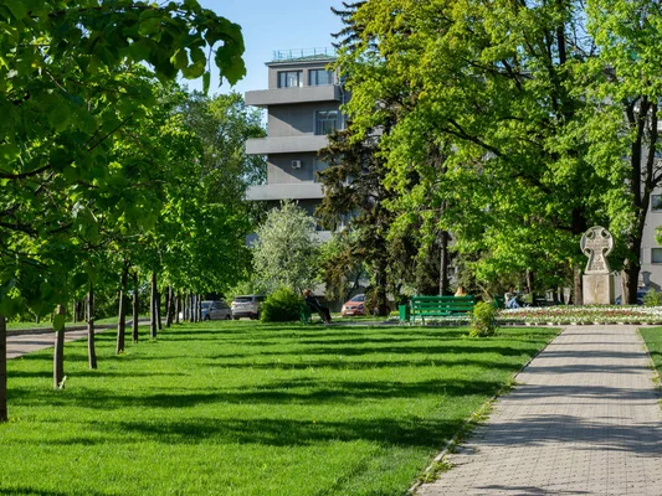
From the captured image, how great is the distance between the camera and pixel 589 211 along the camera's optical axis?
133 feet

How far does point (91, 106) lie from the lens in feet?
22.6

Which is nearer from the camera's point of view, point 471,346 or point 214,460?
point 214,460

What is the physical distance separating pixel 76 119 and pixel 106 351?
20.6 m

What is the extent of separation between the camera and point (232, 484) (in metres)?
8.35

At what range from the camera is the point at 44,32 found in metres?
6.43

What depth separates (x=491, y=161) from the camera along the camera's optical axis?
1593 inches

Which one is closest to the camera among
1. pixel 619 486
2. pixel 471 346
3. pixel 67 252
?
pixel 67 252

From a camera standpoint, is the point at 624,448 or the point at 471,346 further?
the point at 471,346

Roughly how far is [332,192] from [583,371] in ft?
124

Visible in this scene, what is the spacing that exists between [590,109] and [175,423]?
28.6 meters

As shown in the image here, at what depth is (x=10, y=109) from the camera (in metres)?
5.08

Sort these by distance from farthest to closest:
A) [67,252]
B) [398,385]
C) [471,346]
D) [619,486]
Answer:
1. [471,346]
2. [398,385]
3. [619,486]
4. [67,252]

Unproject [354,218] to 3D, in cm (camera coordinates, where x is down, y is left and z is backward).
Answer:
(-150, -121, -5417)

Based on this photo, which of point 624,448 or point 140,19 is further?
point 624,448

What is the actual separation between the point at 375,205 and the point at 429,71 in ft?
52.3

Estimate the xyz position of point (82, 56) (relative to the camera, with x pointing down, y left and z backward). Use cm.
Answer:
(-100, 130, -548)

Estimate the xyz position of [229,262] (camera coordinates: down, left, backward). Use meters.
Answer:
(0.55, 3.95, -40.87)

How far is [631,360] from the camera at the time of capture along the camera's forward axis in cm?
1931

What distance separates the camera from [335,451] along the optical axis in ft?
31.9

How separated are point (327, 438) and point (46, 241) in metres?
4.80

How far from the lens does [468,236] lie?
4070 centimetres

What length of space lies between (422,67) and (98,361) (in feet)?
68.3
